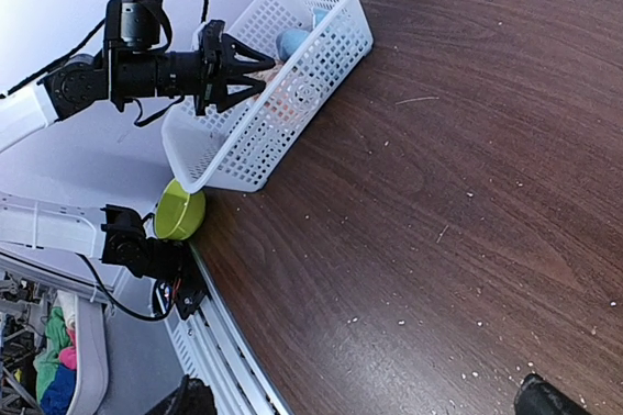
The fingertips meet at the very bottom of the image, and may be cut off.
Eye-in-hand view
how far ahead along the gripper direction is the white basket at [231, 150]
[cm] Return JSON.
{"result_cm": 34.5}
Give the horizontal offset in the image from the fingertips to the white basket. [cm] Return JSON. Count left as positive.
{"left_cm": 15.1}
